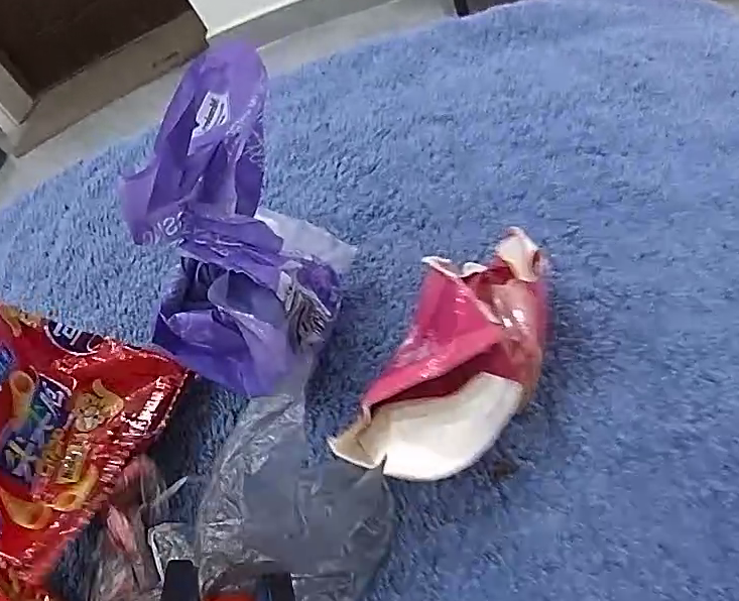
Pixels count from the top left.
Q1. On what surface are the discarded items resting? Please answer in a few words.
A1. A fuzzy blue rug

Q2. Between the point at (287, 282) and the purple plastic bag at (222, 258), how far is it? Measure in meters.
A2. 0.017 m.

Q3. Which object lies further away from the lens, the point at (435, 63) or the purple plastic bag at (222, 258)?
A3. The point at (435, 63).

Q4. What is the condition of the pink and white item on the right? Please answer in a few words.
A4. Crumpled and torn open

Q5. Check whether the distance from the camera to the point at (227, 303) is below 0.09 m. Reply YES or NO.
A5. NO.

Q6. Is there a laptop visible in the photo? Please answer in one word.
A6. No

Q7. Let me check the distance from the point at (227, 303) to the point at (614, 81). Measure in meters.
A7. 0.171 m.

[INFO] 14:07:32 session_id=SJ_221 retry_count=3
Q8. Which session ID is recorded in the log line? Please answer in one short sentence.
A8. The recorded session ID is SJ_221.

